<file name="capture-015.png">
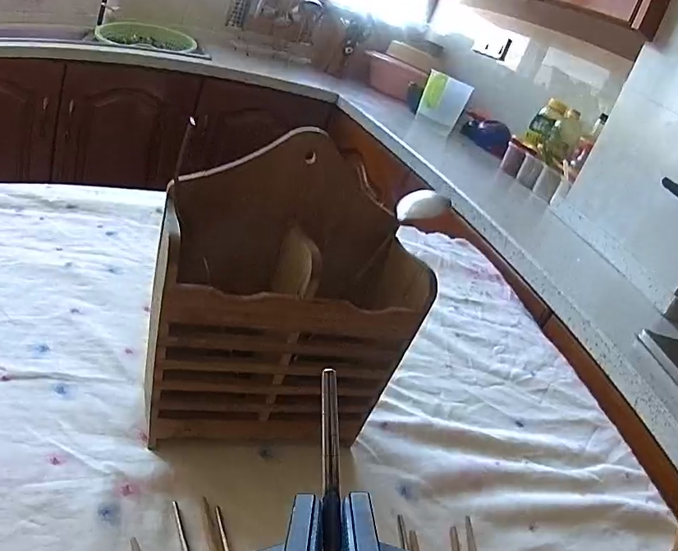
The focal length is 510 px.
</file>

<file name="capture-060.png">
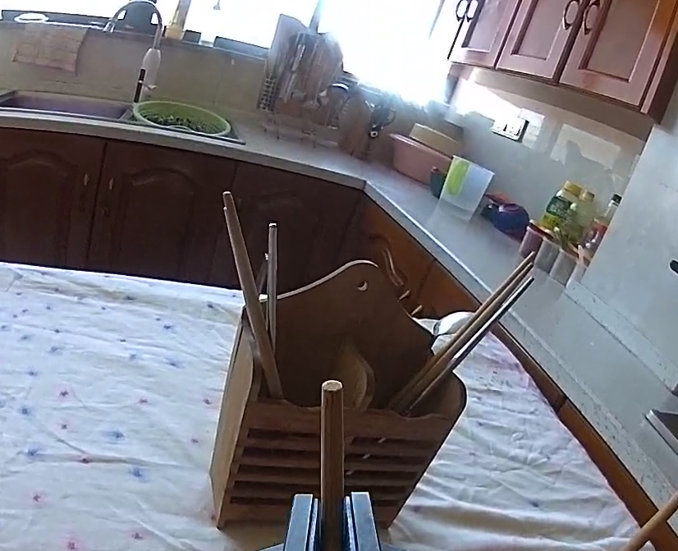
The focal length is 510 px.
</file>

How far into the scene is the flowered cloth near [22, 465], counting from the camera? 29.0 centimetres
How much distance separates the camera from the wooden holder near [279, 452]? 29.4 centimetres
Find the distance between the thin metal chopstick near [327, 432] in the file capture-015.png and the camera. 13.5 centimetres
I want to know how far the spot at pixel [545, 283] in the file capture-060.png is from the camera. 107.6 centimetres
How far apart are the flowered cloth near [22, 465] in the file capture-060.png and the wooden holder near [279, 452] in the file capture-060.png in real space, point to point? 19.0 centimetres
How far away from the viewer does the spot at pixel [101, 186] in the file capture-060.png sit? 121.6 centimetres
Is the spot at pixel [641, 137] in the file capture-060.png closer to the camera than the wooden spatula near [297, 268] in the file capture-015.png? no
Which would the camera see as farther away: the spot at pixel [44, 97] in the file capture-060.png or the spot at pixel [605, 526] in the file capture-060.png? the spot at pixel [44, 97] in the file capture-060.png
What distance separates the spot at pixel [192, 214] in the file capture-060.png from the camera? 133.2 centimetres
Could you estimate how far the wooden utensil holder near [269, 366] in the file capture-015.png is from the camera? 26.8 centimetres
